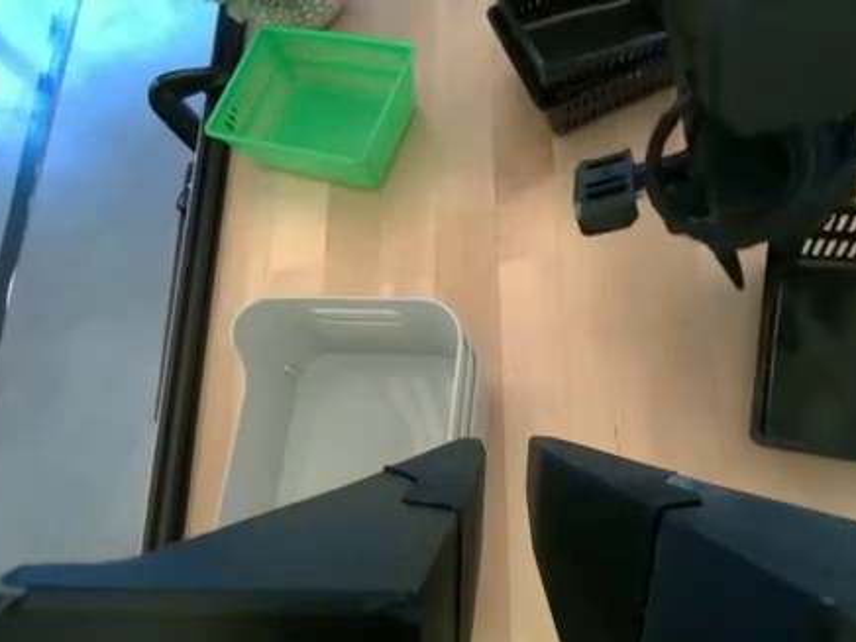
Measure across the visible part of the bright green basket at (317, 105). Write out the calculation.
True size ≈ 15.8 cm
Opposite edges: (233, 80), (409, 121)
Apparent size = √((409 − 233)² + (121 − 80)²) = 181 px
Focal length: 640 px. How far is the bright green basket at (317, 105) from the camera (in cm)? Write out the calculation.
Distance = focal length × true size ÷ apparent size = 640 × 15.8 ÷ 181 = 55.9 cm
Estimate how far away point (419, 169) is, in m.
0.542
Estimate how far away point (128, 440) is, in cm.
137.5
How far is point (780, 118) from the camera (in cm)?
23.7
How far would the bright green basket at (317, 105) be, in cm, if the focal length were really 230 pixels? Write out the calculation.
Distance = focal length × true size ÷ apparent size = 230 × 15.8 ÷ 181 = 20.1 cm
